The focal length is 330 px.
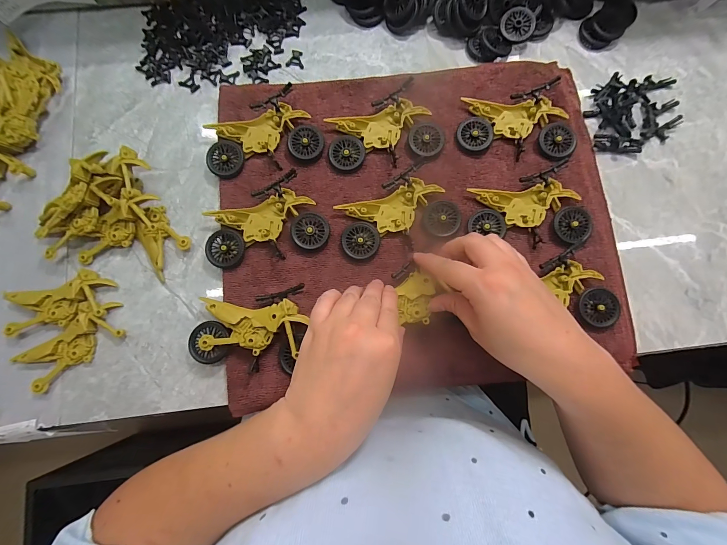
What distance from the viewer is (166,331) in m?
0.314

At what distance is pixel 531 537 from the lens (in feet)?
0.618

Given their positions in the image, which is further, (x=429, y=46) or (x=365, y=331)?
(x=429, y=46)

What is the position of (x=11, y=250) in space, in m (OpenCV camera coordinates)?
(-0.365, -0.023, 0.336)

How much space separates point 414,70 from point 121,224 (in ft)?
1.147

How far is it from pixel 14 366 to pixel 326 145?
371 mm

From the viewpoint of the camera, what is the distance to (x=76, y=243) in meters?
0.329

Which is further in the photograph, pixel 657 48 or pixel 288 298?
pixel 657 48

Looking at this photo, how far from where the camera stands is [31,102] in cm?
33.7

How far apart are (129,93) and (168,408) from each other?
342 mm

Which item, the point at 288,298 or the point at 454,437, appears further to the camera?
the point at 288,298

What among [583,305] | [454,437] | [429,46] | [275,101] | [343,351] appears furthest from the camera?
[429,46]

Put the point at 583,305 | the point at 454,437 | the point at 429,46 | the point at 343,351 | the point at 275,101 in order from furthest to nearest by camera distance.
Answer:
1. the point at 429,46
2. the point at 275,101
3. the point at 583,305
4. the point at 454,437
5. the point at 343,351

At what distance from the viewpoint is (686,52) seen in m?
0.375

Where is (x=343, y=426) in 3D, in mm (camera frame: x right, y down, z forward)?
(-13, 98, 208)

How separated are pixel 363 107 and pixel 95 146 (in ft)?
0.950

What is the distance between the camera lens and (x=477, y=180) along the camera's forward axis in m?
0.338

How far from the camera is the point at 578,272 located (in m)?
0.310

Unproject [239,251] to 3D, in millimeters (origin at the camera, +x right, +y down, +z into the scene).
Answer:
(-121, -20, 316)

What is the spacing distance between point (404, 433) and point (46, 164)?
0.459m

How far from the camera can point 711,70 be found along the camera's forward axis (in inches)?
14.53

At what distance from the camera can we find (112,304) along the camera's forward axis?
316 millimetres

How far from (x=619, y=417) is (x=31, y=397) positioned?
0.490m
